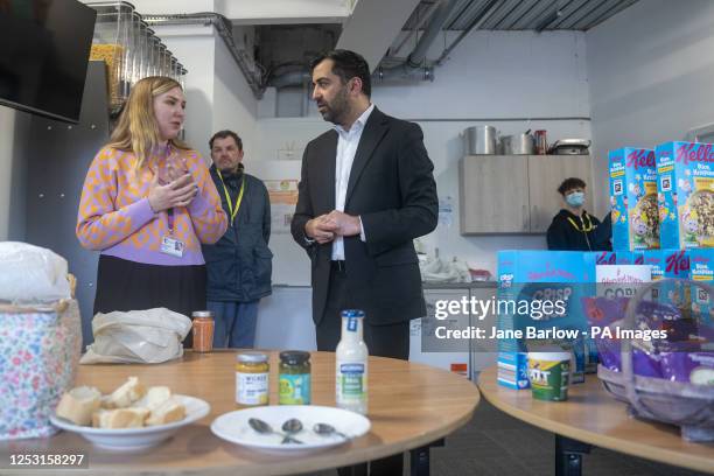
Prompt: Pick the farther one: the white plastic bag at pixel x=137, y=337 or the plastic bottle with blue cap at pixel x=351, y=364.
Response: white plastic bag

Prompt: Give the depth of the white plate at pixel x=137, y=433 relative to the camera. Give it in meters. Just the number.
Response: 1.07

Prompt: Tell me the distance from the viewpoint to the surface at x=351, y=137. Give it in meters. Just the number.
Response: 2.38

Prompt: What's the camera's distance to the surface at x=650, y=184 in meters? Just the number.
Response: 1.96

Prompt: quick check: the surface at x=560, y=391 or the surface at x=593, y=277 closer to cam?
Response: surface at x=560, y=391

